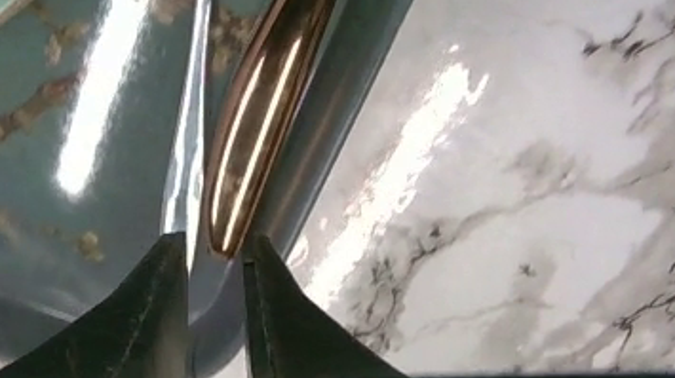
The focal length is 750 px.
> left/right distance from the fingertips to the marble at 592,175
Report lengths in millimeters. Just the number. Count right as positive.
100
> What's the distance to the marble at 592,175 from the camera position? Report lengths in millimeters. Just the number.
200
